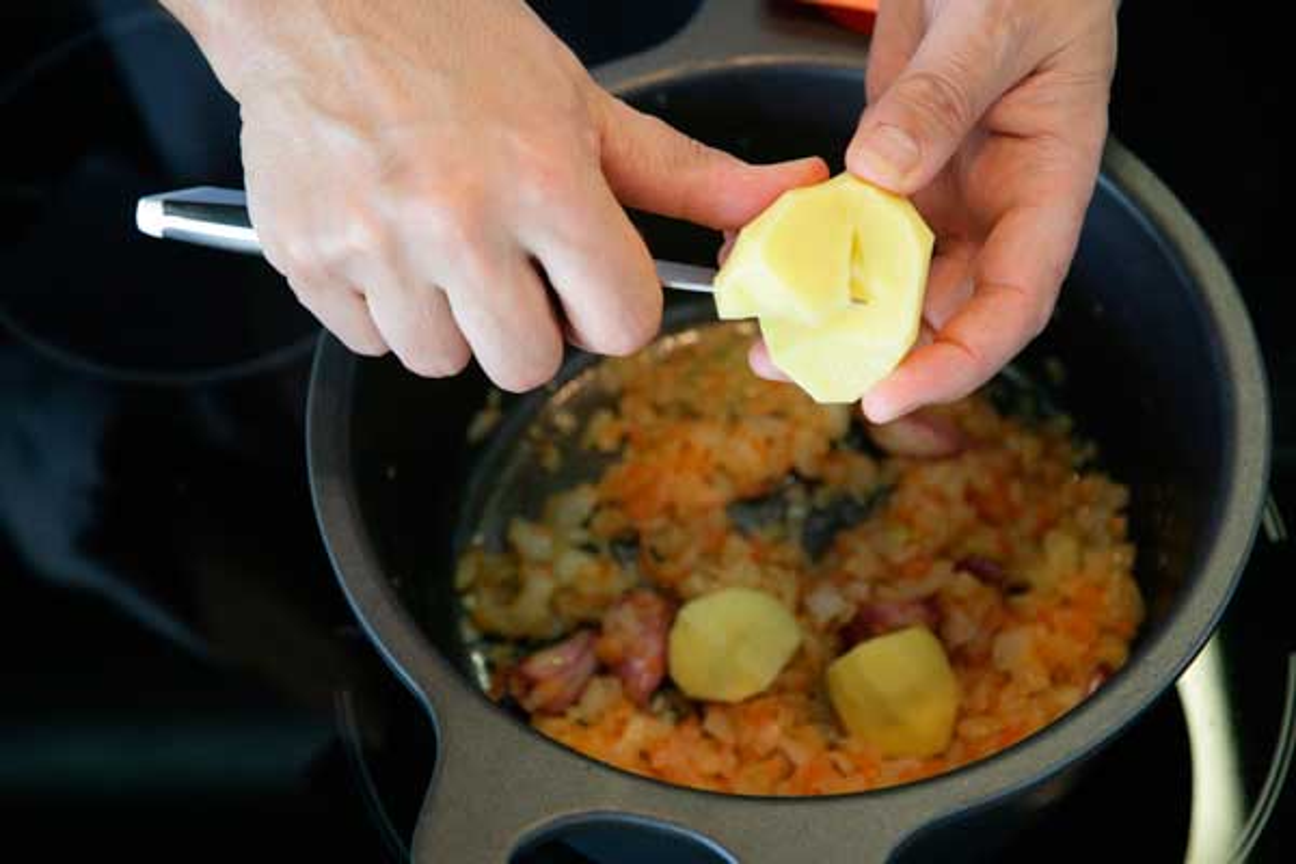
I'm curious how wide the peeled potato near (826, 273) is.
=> 0.056 meters
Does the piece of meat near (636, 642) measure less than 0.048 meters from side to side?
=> yes
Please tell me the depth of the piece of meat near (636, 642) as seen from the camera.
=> 0.635 meters
